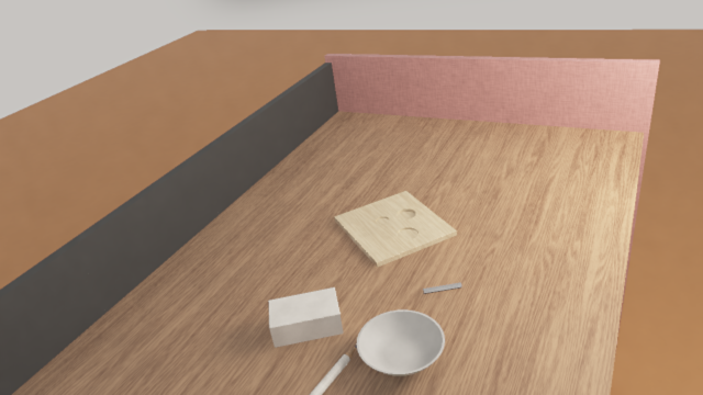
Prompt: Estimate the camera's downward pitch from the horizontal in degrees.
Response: 30°.

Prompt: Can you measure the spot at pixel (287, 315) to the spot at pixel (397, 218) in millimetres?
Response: 343mm.

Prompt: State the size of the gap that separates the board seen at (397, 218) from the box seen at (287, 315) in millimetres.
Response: 117mm.

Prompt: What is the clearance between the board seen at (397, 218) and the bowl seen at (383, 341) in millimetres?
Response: 154mm.

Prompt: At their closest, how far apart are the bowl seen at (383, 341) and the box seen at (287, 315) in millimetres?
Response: 40mm.

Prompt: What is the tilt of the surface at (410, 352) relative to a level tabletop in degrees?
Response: 0°.

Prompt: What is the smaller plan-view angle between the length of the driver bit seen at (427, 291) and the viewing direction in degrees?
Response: 88°.

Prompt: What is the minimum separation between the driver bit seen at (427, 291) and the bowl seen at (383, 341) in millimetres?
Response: 77mm.

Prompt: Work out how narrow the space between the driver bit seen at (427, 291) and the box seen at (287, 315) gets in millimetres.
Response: 142mm.

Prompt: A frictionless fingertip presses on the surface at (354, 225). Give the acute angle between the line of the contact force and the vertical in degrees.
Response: 0°.

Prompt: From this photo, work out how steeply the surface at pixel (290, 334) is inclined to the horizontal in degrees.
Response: 90°.

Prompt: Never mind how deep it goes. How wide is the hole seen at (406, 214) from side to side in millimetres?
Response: 39mm.

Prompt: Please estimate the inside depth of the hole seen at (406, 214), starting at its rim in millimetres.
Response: 7mm.

